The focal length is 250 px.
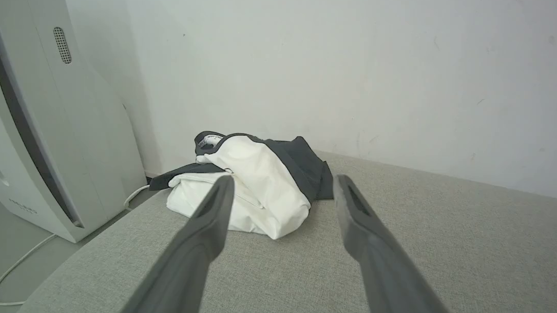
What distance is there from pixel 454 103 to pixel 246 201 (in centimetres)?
50.7

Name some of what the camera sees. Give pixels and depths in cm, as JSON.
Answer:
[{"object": "garment", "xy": [253, 188], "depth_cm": 31.8}, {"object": "tall white appliance", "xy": [32, 122], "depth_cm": 60.7}]

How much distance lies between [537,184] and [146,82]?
113.6cm

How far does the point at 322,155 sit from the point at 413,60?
294mm

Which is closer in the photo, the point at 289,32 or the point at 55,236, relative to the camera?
the point at 289,32

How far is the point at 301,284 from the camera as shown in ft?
0.821

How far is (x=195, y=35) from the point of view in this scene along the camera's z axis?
706mm

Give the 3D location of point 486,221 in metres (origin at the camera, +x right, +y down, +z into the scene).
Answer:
(0.273, 0.086, 0.316)

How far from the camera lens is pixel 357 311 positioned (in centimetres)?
22.4

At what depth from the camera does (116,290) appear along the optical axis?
10.47 inches

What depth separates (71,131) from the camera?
69.4cm

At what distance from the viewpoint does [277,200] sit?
29.3cm

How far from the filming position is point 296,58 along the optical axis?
627 mm

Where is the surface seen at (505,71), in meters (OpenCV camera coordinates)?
(0.456, -0.171, 0.467)

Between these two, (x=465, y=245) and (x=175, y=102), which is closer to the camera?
(x=465, y=245)

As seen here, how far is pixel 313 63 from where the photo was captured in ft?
2.021

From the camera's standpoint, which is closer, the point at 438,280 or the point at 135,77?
the point at 438,280

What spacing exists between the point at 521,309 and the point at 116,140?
1.030 meters
